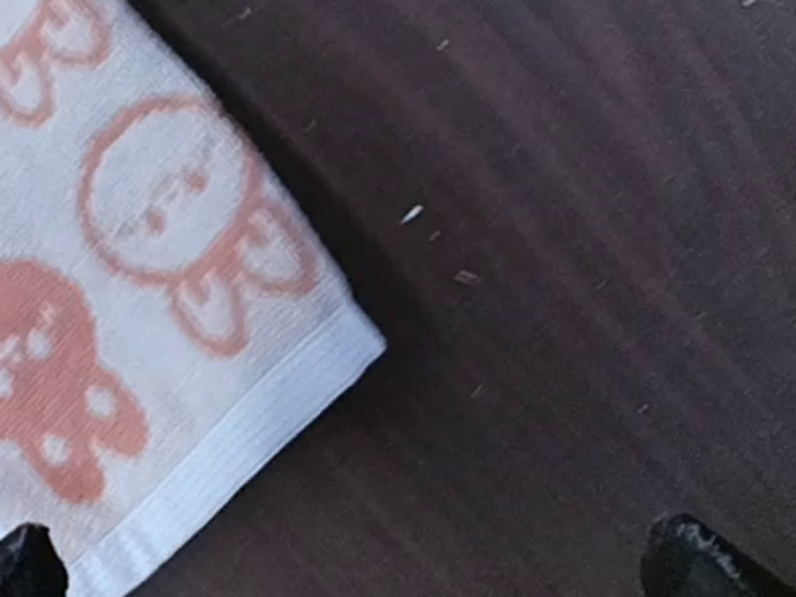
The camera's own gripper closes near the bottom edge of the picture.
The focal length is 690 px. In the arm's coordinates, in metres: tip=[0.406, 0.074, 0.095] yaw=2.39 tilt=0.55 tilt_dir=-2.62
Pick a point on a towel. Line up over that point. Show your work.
Towel: at (59, 278)
Going straight down, the gripper lands at: (301, 443)
Error right in the image ≈ -0.063 m
Error up in the image ≈ 0.045 m
Image right, in the arm's axes = (cos(yaw), sin(yaw)) = (cos(2.39), sin(2.39)) = (-0.731, 0.683)
Image up, in the arm's axes = (-sin(yaw), cos(yaw)) = (-0.683, -0.731)
Move = error right × image right + error up × image up = -0.063 × (-0.731, 0.683) + 0.045 × (-0.683, -0.731) = (0.015, -0.076) m
New position = tip + move = (0.406, 0.074) + (0.015, -0.076) = (0.421, -0.002) m
Distance to move = √(0.015² + (-0.076)²) = 0.077 m
Lined up to begin with (within 0.02 m)? 0.077 ≥ 0.02, so no
